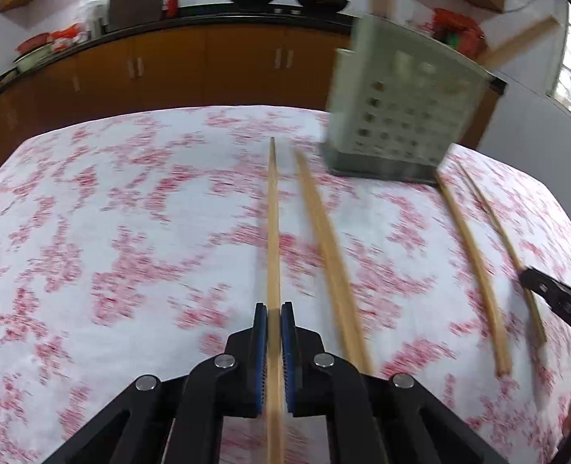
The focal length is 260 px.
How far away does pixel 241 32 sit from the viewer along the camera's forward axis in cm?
93.9

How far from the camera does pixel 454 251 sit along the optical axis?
0.182 meters

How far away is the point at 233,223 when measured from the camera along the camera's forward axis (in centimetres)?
17.0

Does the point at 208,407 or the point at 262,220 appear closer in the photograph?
the point at 208,407

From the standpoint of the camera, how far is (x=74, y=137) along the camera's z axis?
239 millimetres

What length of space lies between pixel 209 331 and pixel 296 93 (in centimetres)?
137.3

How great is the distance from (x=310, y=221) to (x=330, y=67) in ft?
4.259

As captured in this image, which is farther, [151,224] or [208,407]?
[151,224]

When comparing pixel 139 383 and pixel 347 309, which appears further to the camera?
pixel 347 309

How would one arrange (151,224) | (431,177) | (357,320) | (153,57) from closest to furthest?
(357,320) → (151,224) → (431,177) → (153,57)

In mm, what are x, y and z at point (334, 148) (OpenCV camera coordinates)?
(43, -73, 214)

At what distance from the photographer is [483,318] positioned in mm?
141

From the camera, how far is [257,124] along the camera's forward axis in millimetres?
271

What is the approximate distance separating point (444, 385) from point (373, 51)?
0.714 ft

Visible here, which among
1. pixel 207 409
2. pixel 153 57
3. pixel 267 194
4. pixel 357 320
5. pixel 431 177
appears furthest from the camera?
pixel 153 57

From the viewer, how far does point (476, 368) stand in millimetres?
115

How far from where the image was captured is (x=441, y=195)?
23.7 cm

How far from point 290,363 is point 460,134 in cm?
25.5

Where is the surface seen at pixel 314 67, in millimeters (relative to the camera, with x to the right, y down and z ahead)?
(156, -855, 1124)

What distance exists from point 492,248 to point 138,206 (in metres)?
0.323

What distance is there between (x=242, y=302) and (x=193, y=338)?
3.3 centimetres

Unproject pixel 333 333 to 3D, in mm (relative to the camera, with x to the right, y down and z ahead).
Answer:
(26, 53, 127)

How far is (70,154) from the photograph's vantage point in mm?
214
